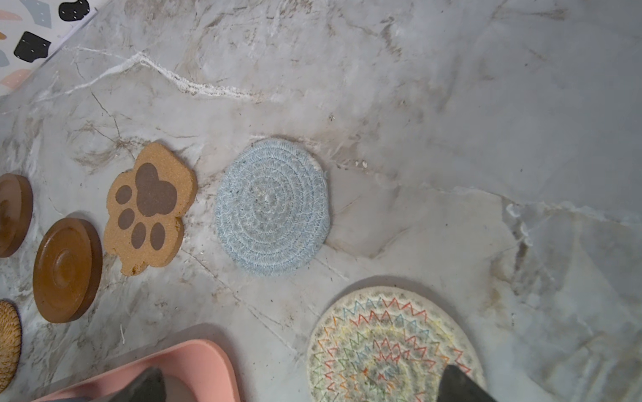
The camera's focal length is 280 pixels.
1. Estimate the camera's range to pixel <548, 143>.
17.9 centimeters
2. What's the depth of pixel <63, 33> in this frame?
42.3 centimeters
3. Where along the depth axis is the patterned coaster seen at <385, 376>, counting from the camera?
17.7 centimeters
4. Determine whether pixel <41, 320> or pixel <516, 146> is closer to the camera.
Pixel <516, 146>
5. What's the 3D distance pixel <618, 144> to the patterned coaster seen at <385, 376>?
17.9 centimeters
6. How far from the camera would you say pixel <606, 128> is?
17.2 centimeters
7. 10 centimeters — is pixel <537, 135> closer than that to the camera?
No
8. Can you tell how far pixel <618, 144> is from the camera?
16.8 centimeters
